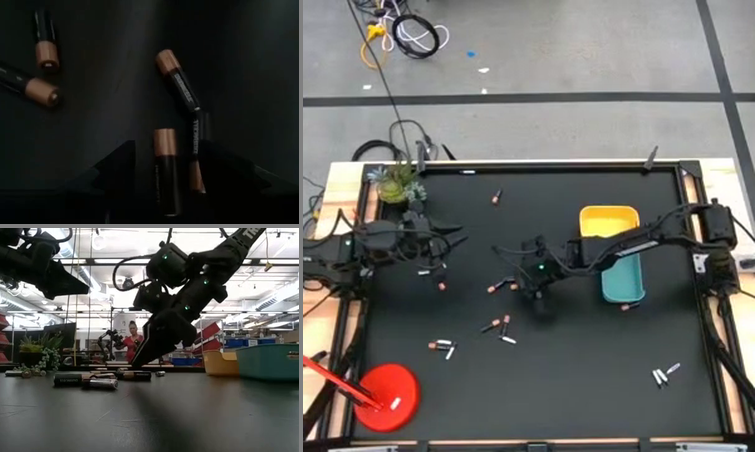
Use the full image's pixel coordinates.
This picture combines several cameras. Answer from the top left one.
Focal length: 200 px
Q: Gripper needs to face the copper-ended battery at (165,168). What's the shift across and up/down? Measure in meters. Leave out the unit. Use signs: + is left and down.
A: (-0.001, 0.015)
